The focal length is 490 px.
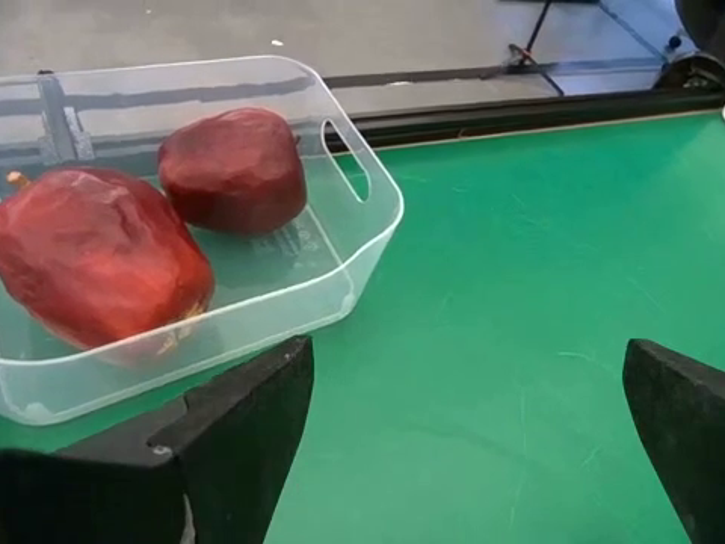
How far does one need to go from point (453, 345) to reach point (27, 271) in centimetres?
21.8

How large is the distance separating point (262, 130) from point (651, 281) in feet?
1.01

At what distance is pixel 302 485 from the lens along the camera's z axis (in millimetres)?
241

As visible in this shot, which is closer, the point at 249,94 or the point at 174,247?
the point at 174,247

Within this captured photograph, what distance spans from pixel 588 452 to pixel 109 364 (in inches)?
9.98

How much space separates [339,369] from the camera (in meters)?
0.28

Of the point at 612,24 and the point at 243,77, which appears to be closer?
the point at 243,77

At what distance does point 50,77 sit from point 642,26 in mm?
3813

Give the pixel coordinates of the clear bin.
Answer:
(352,241)

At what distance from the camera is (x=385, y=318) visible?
12.03 inches

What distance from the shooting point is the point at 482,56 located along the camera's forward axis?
2528 millimetres

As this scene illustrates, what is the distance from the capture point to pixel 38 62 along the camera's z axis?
1.93m

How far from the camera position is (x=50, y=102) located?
0.970 ft

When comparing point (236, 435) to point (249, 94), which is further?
point (249, 94)

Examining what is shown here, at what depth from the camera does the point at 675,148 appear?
1.587 feet

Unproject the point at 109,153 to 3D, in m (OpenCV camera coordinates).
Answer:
(-0.155, -0.073, 0.316)

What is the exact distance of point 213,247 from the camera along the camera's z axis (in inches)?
12.41

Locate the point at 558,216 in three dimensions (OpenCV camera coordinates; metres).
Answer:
(0.161, -0.045, 0.388)
